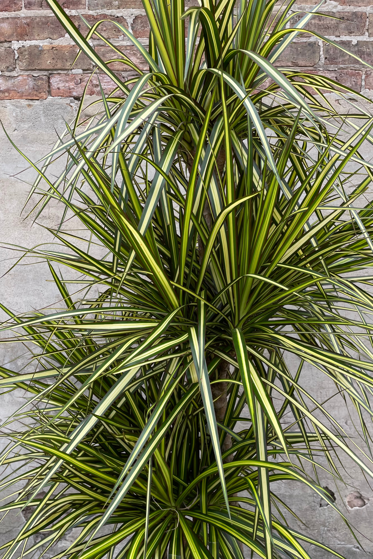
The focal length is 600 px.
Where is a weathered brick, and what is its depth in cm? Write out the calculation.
Location: (51, 57)
Opposite edges: (18, 56), (90, 60)
Apparent size = sqrt((90 - 18)^2 + (60 - 56)^2) = 72 px
Actual size ≈ 20.5 cm
Depth = focal length * actual size / apparent size = 600 * 20.5 / 72 = 170.8 cm
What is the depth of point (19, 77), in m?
1.725
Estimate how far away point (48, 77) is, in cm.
172.4
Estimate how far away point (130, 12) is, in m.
1.686
